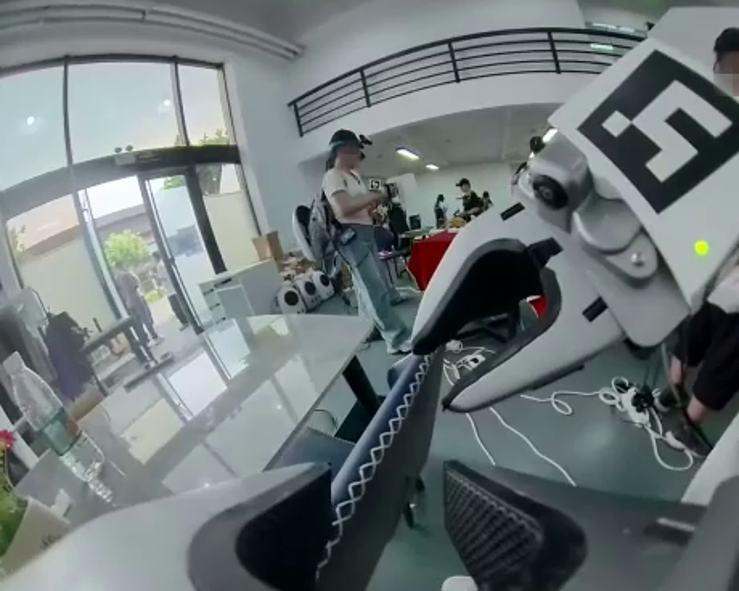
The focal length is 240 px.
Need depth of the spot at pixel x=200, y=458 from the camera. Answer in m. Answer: 0.24 m
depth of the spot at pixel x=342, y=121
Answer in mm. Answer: 4109 mm
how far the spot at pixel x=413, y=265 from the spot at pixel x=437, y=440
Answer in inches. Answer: 40 in
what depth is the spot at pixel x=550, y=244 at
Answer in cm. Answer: 10 cm
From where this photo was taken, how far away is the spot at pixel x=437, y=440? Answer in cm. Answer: 93 cm
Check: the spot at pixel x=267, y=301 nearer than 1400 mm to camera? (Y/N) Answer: N
